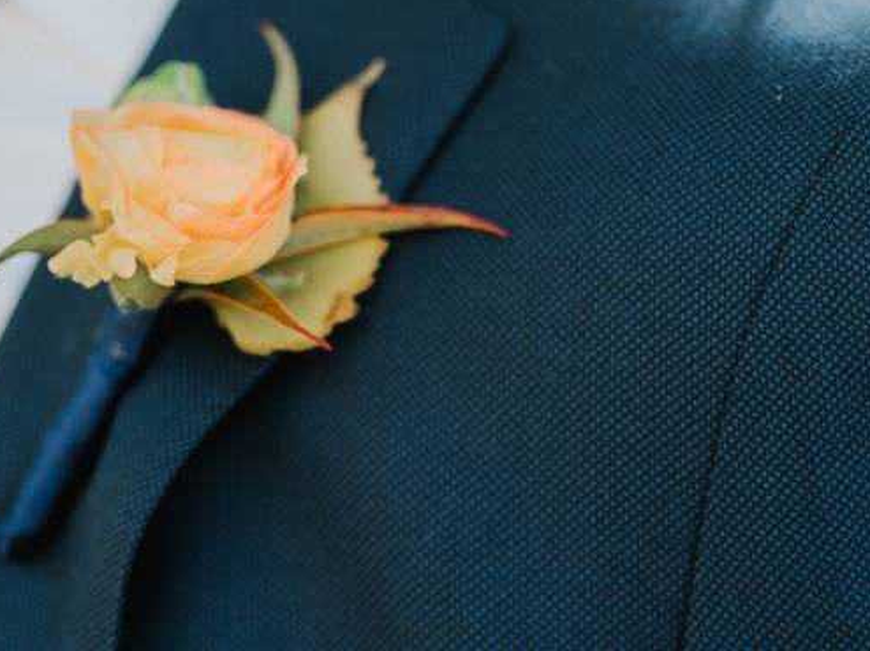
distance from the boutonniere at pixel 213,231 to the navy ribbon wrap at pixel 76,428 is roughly 5.1 cm
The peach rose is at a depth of 34.8 cm.
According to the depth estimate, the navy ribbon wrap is 36.8 cm from the camera.
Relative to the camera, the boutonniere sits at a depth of 34.6 cm.
